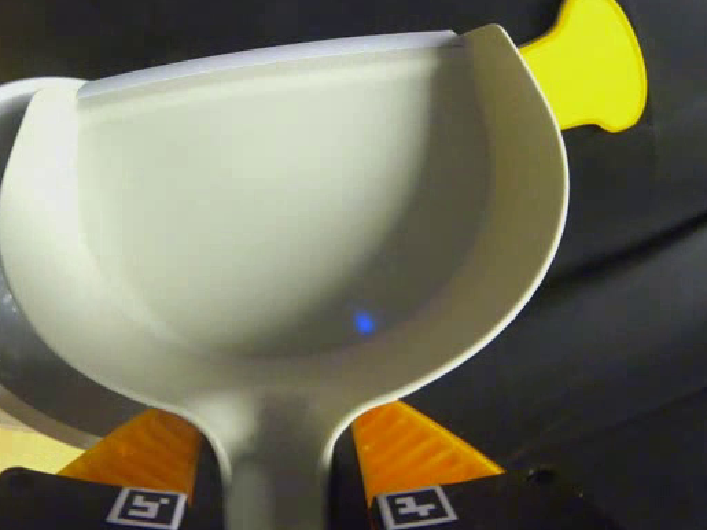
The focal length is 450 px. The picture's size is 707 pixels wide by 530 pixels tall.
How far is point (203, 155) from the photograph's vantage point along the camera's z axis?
0.495 feet

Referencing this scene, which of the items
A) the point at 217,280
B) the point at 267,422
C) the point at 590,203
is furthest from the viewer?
the point at 590,203

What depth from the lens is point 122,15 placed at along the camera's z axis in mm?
288

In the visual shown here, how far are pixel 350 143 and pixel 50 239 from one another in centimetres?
12.0

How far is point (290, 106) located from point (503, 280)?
103 mm

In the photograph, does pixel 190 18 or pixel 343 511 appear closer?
pixel 343 511

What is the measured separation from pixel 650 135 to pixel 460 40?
0.372 m

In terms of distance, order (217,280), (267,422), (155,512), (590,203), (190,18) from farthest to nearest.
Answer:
1. (590,203)
2. (190,18)
3. (217,280)
4. (267,422)
5. (155,512)

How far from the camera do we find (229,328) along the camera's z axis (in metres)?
0.152

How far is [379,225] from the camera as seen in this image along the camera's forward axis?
15.7 centimetres

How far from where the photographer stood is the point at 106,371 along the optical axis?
4.46 inches

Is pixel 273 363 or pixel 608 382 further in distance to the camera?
pixel 608 382

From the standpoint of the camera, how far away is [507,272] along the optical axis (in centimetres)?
13.9

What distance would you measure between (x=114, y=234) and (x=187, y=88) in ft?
0.232

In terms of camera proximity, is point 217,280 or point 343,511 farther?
point 217,280

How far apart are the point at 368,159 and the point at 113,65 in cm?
34.1

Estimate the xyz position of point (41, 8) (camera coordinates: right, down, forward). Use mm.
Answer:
(-288, -264, 266)

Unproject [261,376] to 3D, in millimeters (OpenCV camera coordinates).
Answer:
(-28, 42, 138)

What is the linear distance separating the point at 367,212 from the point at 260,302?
0.173 feet

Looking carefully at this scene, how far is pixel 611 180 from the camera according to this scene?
17.28 inches

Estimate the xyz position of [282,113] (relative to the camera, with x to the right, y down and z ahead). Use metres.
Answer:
(-0.026, -0.063, 0.151)

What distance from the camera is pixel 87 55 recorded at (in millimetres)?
321

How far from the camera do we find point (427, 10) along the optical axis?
295 millimetres
